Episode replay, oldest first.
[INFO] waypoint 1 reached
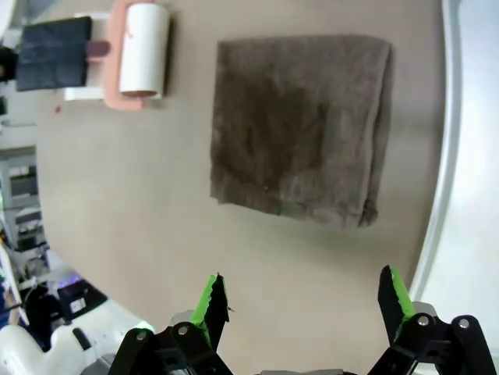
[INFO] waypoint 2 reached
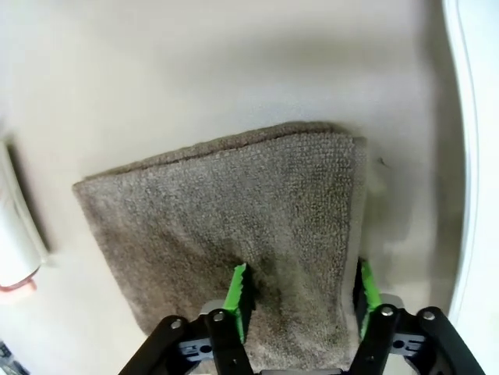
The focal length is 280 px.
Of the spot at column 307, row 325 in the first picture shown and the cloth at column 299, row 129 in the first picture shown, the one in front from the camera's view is the cloth at column 299, row 129 in the first picture shown.
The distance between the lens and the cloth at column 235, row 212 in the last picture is 133 mm.
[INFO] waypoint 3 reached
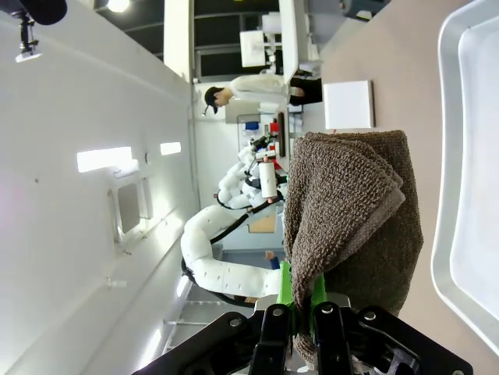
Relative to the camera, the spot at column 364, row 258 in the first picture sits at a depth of 227 mm.
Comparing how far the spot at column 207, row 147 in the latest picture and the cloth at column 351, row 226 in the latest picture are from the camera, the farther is the spot at column 207, row 147 in the latest picture.
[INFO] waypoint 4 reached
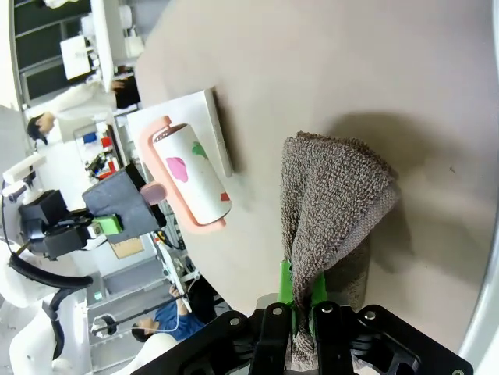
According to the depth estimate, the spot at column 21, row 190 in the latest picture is 305 mm from the camera.
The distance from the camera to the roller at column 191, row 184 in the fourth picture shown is 270 mm.
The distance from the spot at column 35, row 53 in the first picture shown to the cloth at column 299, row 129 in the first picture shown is 275 mm.
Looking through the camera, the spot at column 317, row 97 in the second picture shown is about 116 mm away.
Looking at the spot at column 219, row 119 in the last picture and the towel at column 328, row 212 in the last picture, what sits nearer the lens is the towel at column 328, row 212 in the last picture.
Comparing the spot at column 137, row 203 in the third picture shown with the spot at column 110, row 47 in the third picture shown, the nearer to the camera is the spot at column 110, row 47 in the third picture shown.
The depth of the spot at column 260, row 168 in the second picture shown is 122 mm.
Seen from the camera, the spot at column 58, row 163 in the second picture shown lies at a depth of 162 mm.
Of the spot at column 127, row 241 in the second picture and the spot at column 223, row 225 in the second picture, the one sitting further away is the spot at column 127, row 241 in the second picture.
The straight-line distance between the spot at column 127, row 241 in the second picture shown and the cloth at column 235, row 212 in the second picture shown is 76 mm.
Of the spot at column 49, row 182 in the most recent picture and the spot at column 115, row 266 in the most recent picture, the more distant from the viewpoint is the spot at column 115, row 266 in the most recent picture.
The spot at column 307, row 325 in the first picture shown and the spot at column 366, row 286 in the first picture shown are 77 mm apart.
